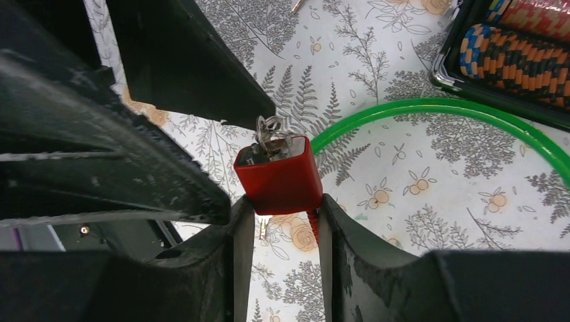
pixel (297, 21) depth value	0.289 m
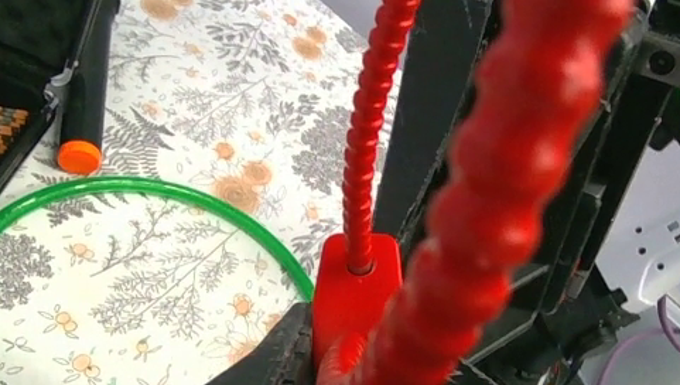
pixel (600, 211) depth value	0.181 m
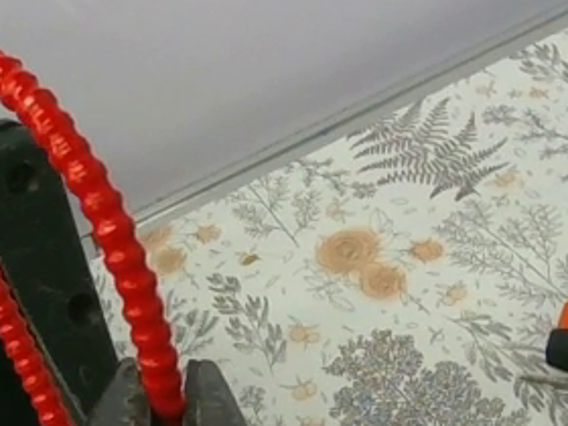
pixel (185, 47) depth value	0.735 m
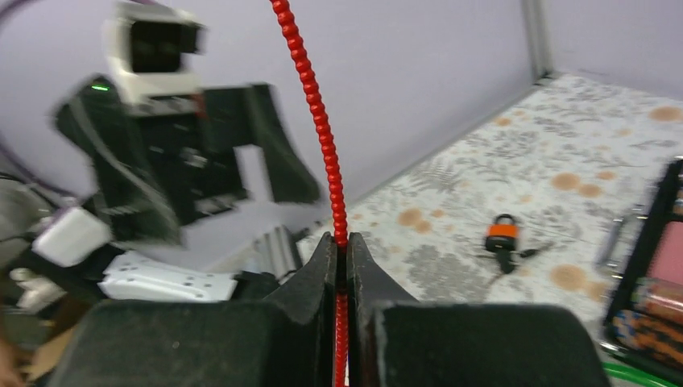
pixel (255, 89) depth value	0.280 m
